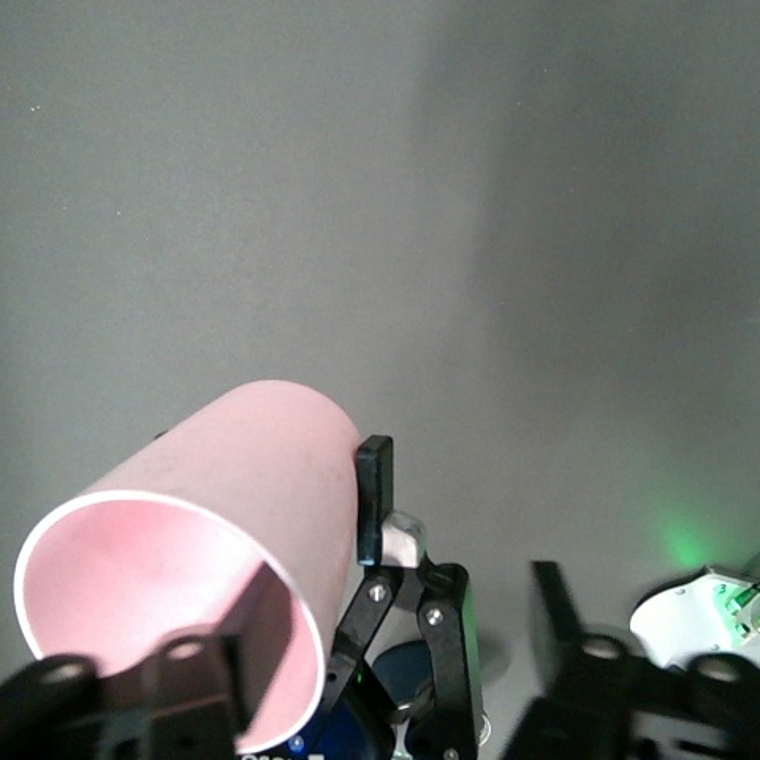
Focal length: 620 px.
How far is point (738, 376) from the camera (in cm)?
58.5
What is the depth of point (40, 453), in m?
0.58
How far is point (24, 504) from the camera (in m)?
0.61
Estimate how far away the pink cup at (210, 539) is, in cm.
16.0
